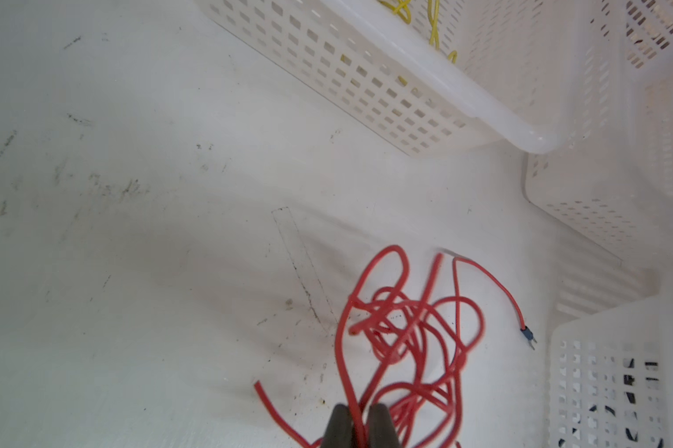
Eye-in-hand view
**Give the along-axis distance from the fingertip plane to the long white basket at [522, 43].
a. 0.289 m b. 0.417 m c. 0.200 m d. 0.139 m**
c

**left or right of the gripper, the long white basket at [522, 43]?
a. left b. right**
b

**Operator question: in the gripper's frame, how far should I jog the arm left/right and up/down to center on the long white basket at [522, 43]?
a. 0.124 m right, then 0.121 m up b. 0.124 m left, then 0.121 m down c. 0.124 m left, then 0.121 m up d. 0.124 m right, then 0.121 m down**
a

